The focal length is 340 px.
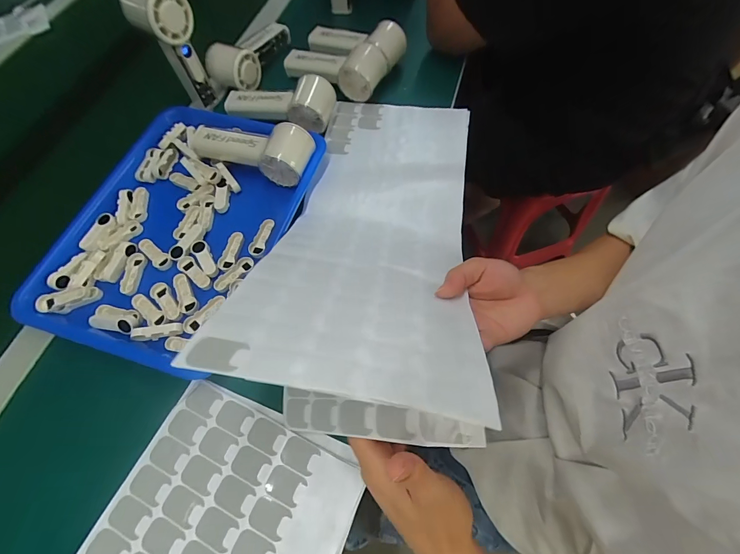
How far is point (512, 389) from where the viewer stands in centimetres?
42.3

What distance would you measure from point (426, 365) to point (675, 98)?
666 mm

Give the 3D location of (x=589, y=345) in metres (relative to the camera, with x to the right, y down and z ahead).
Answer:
(0.199, 0.062, 0.310)

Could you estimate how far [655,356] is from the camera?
255mm

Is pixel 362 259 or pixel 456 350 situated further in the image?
pixel 362 259

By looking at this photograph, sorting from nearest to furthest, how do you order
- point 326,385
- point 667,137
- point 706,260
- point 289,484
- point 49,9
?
point 326,385
point 706,260
point 289,484
point 667,137
point 49,9

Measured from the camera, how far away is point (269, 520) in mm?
292

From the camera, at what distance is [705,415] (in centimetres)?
21.0

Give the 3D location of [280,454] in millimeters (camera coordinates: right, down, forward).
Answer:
(-82, 162, 313)

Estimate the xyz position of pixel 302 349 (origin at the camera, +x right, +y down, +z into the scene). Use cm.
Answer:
(-4.4, 4.8, 22.6)

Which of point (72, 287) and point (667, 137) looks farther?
point (667, 137)

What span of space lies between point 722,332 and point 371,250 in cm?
27.5

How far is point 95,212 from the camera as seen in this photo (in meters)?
0.414

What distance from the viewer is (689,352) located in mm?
234

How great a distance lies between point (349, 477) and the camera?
29.9 cm

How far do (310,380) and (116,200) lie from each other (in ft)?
1.295

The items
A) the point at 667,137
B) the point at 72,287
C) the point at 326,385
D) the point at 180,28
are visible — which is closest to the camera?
the point at 326,385

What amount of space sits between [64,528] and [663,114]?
41.66 inches

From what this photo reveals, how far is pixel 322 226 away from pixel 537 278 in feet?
0.781

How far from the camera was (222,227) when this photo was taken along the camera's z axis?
1.383 feet

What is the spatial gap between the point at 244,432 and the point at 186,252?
0.214 meters

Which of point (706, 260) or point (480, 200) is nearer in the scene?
point (706, 260)

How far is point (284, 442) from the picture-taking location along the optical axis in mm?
316
